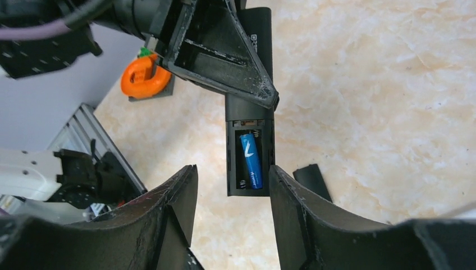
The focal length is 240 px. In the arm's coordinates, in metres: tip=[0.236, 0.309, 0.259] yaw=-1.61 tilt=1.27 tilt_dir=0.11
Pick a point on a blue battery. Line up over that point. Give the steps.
Blue battery: at (248, 143)
Going straight down, the gripper lands at: (255, 181)
Gap right in the picture ≈ -0.001 m
Gap up in the picture ≈ 0.027 m
Picture right, in the arm's axes = (cos(yaw), sin(yaw)) = (cos(-1.61), sin(-1.61)) = (-0.039, -0.999)
Picture up, in the arm's axes = (-sin(yaw), cos(yaw)) = (0.999, -0.039)
Move = gap right * picture right + gap up * picture up = -0.001 * (-0.039, -0.999) + 0.027 * (0.999, -0.039) = (0.027, 0.000) m
Target = tip + move = (0.236, 0.309) + (0.027, 0.000) = (0.263, 0.309) m
Distance to move = sqrt(0.027^2 + 0.000^2) = 0.027 m
Already lined up (within 0.02 m)? 0.027 >= 0.02, so no
